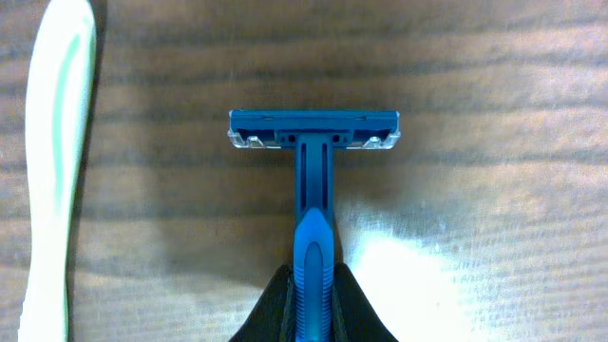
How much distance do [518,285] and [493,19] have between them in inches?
3.13

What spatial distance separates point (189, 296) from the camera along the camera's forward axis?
0.322 feet

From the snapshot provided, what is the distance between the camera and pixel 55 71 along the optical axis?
0.235ft

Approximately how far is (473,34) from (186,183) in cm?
8.7

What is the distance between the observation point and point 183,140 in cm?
8.6

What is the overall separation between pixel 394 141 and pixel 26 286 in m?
0.122

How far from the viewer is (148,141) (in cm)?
8.6

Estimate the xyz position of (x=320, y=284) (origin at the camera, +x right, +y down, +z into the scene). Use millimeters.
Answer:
(3, 27, 73)

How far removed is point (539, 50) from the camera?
0.260 feet

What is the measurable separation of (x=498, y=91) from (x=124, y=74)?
100 mm

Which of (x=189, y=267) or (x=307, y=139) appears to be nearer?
(x=307, y=139)

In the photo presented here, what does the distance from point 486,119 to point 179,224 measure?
0.304 feet

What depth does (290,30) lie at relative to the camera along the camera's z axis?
3.09 inches

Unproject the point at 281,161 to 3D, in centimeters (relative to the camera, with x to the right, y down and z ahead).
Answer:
(-0.7, -0.3, 8.7)

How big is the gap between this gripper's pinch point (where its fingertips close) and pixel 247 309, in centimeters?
2.1

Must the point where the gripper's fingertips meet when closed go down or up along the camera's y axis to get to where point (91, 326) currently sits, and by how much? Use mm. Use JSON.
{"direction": "down", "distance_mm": 18}

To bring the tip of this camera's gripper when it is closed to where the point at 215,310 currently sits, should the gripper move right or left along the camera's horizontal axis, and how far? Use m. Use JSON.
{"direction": "left", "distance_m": 0.029}

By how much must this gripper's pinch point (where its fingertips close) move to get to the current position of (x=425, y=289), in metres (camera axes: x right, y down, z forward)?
(0.038, 0.003, 0.002)

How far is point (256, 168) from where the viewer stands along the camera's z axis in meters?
0.087

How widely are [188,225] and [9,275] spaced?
0.200ft

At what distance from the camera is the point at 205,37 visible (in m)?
0.079

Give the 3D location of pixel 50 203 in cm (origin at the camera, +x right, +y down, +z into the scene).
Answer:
(-6.8, 0.9, 8.1)

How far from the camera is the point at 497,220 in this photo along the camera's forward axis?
3.59 inches
